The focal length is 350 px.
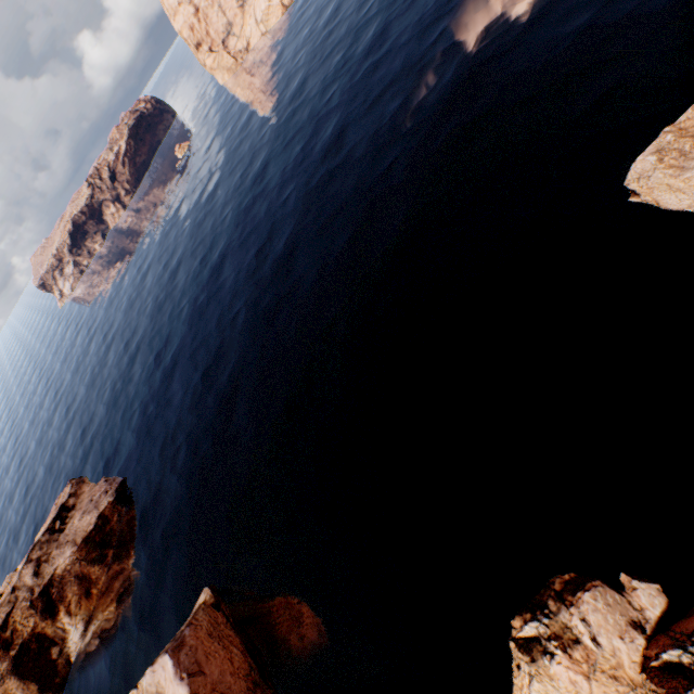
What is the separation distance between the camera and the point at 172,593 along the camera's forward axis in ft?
119

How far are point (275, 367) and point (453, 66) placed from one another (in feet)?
132

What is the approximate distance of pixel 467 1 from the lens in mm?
43188

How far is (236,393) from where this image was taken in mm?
42906

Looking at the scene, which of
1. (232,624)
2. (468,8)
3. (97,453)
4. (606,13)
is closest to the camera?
(232,624)

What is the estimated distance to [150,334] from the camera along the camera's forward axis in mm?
69938

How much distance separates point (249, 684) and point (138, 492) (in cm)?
3395

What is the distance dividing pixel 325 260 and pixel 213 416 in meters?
24.2

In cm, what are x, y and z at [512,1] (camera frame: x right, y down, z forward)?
(1803, -3767, 3784)

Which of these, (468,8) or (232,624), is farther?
(468,8)

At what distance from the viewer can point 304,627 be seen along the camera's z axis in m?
25.8

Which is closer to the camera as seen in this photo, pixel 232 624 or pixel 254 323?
pixel 232 624

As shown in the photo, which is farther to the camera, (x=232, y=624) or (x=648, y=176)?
(x=232, y=624)

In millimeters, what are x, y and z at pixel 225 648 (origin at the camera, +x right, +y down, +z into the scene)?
(-8630, 21363, 24547)

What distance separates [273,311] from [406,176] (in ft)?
73.0

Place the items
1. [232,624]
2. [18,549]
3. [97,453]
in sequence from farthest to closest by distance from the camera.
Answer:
1. [18,549]
2. [97,453]
3. [232,624]

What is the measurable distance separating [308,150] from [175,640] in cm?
6122

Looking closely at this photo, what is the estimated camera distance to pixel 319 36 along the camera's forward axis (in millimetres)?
73250

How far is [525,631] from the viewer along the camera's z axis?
17406 mm

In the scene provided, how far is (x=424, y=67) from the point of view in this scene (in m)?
43.8

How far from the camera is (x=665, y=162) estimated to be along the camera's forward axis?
2072 centimetres

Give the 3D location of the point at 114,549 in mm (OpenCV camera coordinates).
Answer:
(-31693, 27556, 47281)

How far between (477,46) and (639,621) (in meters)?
51.4
